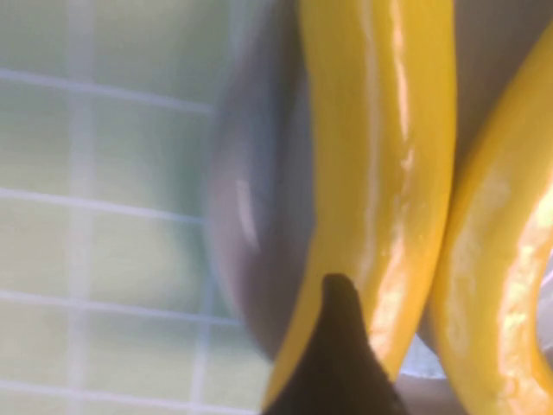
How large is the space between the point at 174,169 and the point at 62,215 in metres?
0.04

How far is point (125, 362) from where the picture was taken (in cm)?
20.8

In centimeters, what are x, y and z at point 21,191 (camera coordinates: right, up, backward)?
(-8.9, 1.0, -18.6)

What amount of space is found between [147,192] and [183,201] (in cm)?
1.3

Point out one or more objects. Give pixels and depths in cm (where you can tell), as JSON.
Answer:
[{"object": "banana", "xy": [389, 156]}, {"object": "plate", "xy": [260, 217], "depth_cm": 18.9}]

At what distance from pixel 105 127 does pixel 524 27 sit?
146mm

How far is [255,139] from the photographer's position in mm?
181

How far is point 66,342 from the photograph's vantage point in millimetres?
204

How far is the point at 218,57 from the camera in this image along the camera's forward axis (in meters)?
0.17

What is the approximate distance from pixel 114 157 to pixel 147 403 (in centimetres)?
10.1

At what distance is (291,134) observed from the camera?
0.18m

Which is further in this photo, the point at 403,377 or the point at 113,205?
the point at 403,377

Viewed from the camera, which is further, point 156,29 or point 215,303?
point 215,303

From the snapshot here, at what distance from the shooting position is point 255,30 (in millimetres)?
170

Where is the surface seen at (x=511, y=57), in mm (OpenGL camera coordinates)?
(81, 55, -181)

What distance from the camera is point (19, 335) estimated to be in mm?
202

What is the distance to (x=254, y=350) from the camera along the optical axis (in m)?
0.21
